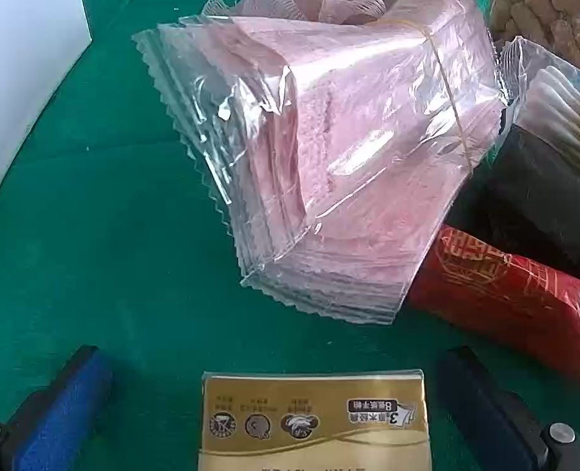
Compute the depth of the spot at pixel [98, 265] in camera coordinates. About 11.9 cm.
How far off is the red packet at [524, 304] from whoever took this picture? About 9.0 cm.
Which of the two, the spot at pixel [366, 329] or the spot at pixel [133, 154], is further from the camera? The spot at pixel [133, 154].
